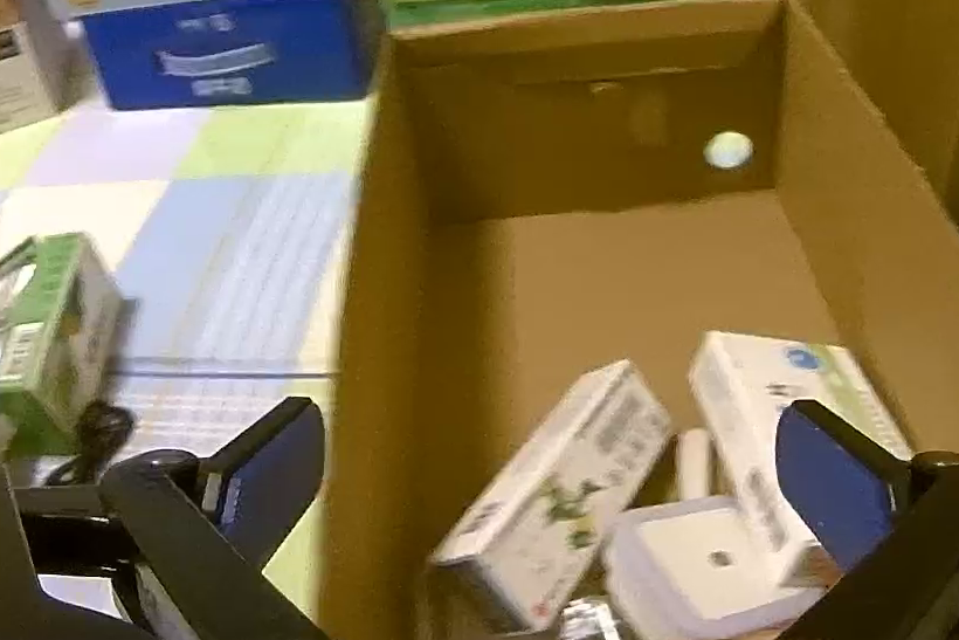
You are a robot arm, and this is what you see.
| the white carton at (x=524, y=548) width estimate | 4 cm |
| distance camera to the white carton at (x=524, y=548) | 28 cm |
